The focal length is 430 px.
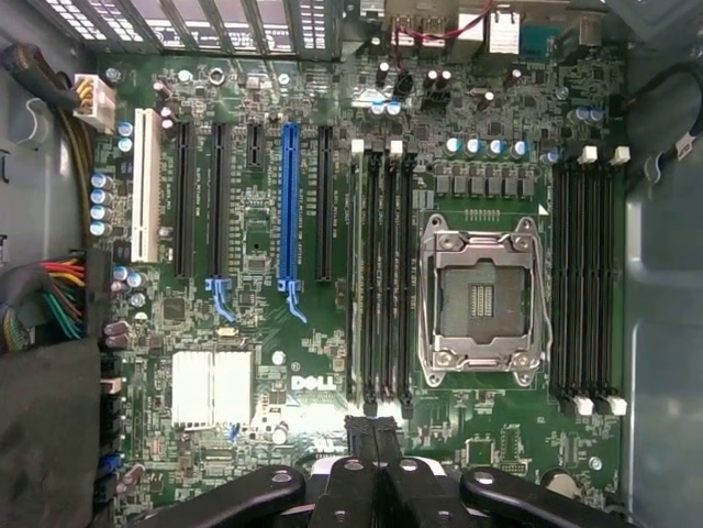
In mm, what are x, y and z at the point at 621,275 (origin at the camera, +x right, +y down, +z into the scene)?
(171, 4, 270)

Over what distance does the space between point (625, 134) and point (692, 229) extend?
3.12 inches

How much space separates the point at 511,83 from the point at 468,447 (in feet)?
0.735

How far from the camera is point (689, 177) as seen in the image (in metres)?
0.227

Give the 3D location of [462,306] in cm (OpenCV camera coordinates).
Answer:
(6.8, 2.3, 26.2)

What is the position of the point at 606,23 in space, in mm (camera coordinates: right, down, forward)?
(149, -143, 249)

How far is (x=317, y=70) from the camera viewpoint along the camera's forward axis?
10.31 inches

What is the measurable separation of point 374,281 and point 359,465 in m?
0.157

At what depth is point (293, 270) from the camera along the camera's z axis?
0.255m

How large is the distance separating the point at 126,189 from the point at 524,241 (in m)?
0.240

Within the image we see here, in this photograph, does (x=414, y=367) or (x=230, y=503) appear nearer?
(x=230, y=503)

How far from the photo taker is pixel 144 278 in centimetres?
25.3

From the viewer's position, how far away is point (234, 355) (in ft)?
0.823

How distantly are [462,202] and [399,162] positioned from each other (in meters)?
0.048

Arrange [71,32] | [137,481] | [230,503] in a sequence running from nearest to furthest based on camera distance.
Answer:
[230,503], [71,32], [137,481]

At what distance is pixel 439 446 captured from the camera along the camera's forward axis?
26.3 centimetres

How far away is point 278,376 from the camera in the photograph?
0.258 metres

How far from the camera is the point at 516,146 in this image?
0.851ft

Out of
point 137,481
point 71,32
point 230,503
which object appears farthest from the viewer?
point 137,481

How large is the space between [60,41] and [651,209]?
0.348 m

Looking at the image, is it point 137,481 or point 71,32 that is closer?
point 71,32

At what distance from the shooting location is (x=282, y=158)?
0.833 feet
